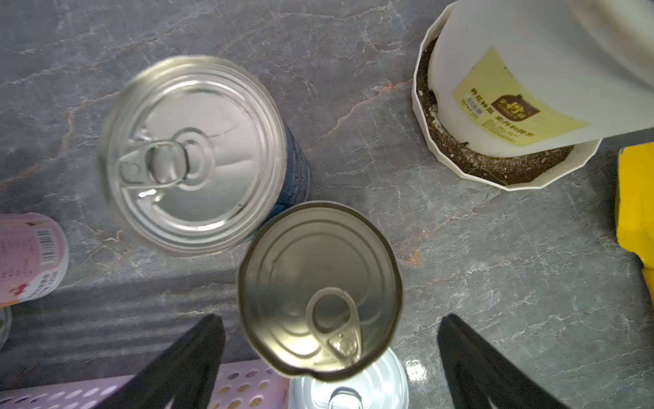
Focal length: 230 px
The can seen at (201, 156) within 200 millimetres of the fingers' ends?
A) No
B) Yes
B) Yes
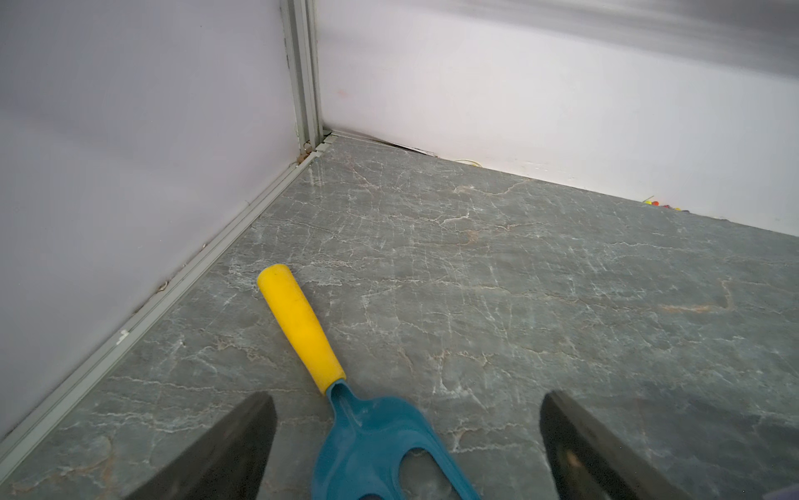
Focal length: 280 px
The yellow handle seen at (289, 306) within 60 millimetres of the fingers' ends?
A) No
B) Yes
A) No
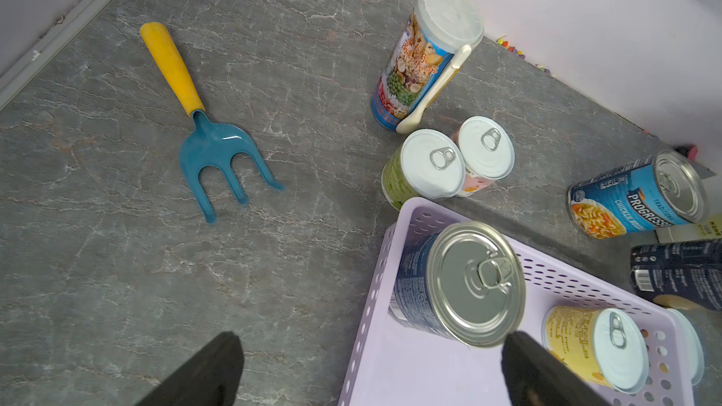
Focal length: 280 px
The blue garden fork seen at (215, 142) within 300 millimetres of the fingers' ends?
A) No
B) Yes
B) Yes
